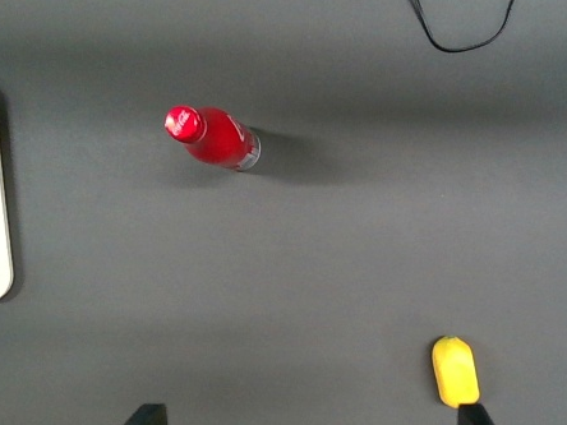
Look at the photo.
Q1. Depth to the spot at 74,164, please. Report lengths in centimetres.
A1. 64.0 centimetres

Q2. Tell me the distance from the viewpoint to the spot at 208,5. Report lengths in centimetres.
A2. 61.1 centimetres

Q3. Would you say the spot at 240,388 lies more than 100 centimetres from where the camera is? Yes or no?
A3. No

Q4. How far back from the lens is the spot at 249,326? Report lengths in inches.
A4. 24.5 inches

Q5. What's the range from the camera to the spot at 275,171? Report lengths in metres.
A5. 0.610 metres

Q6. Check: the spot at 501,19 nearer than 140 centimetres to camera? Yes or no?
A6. Yes

